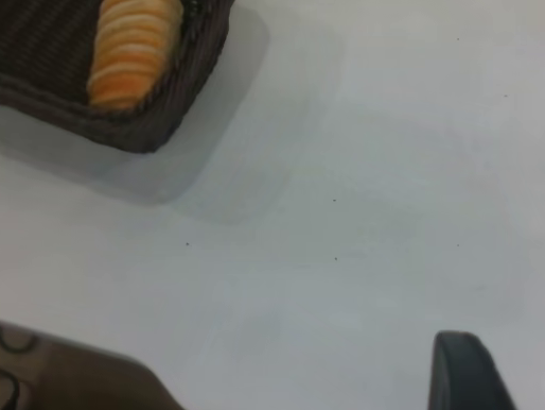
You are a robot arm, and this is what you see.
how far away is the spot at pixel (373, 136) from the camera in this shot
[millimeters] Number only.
492
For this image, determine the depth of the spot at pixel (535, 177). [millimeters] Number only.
473
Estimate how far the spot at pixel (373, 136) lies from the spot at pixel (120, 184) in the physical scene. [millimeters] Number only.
193
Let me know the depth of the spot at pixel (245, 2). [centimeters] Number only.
55.4
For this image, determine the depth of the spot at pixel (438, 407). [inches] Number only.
4.6
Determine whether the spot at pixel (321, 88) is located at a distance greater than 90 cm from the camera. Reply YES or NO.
NO
